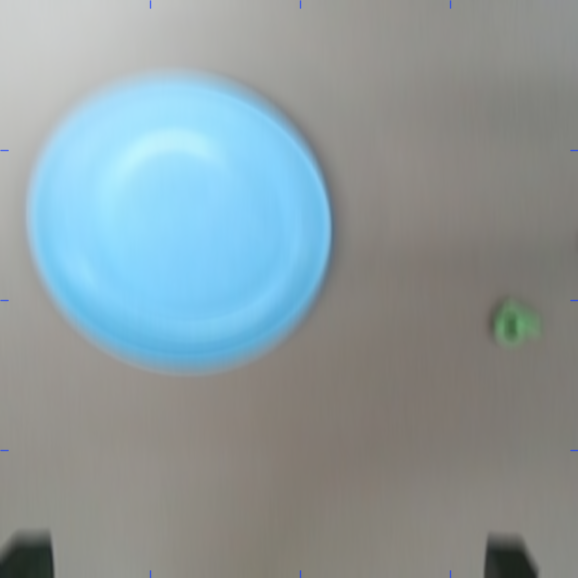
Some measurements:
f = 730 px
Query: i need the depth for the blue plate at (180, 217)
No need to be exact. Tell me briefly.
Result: Close to 51 cm.
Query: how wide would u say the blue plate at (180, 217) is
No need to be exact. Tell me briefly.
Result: Somewhere near 20 cm.
